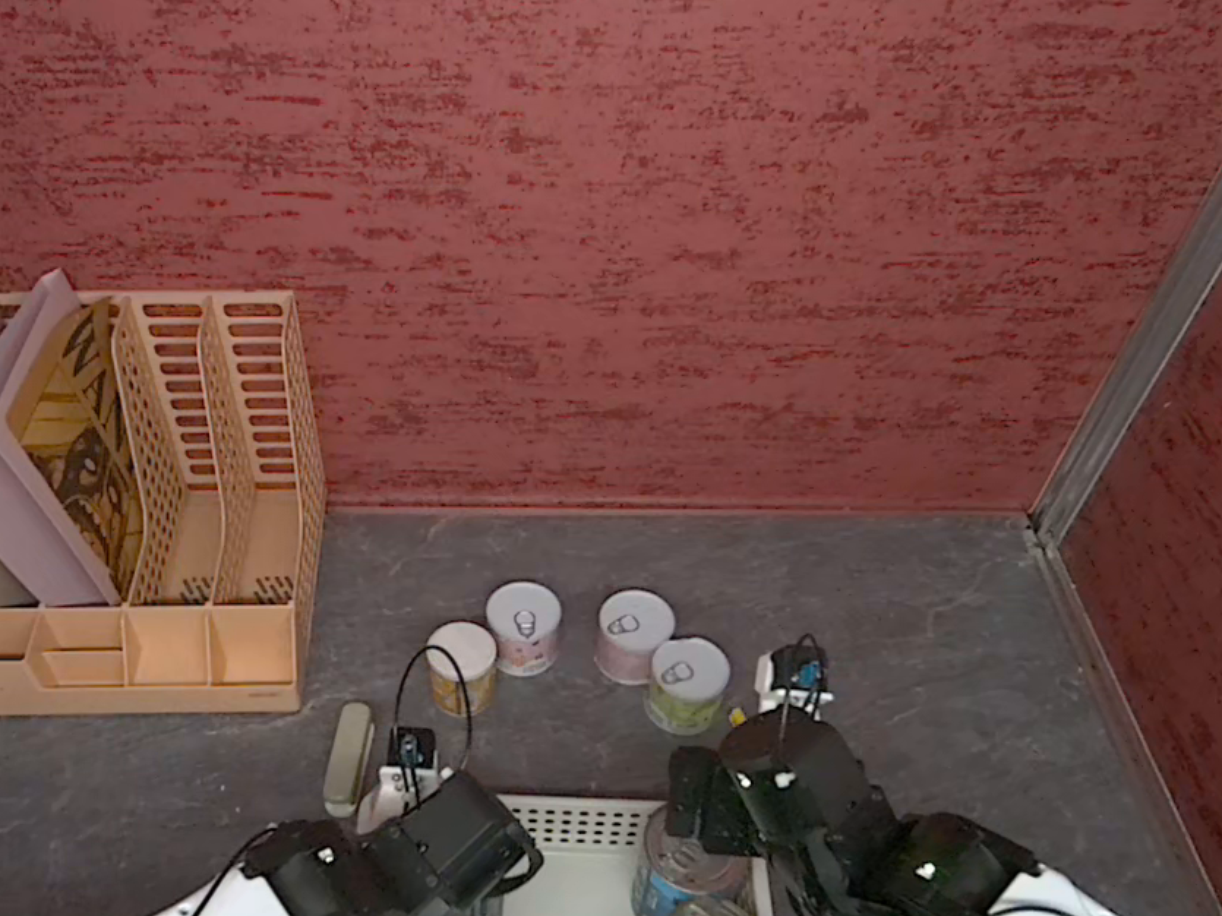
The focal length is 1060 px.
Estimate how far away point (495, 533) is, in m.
1.220
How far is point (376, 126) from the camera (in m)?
0.915
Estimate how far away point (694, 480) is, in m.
1.240
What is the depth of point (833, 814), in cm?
58.7
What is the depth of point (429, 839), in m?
0.599
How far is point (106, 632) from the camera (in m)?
1.034
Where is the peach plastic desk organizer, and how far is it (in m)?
(122, 498), 1.078 m
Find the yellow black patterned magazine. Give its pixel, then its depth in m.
(75, 420), 1.008 m
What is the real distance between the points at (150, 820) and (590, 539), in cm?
56.2
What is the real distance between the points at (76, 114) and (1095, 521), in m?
1.121
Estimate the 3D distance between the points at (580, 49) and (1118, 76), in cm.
45.3
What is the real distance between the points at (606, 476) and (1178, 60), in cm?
64.1
